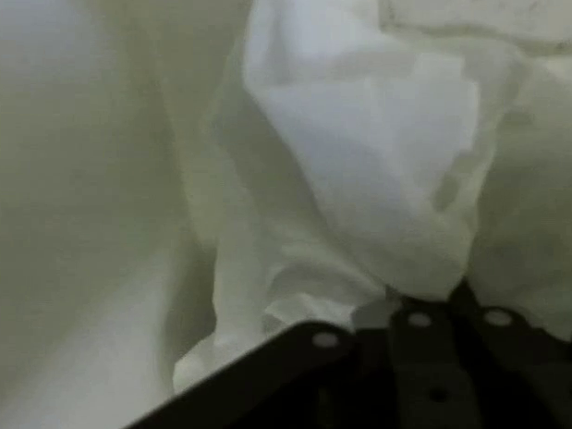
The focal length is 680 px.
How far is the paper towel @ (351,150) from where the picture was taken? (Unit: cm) 13.7 centimetres
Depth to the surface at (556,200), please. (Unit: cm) 14.1 centimetres
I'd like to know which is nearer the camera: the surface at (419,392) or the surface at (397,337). the surface at (419,392)
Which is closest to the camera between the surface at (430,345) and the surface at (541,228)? the surface at (430,345)
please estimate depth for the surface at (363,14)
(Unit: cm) 14.2 centimetres
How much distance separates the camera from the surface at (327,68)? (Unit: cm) 13.8 centimetres
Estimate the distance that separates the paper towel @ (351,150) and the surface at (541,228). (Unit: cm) 4.5 centimetres
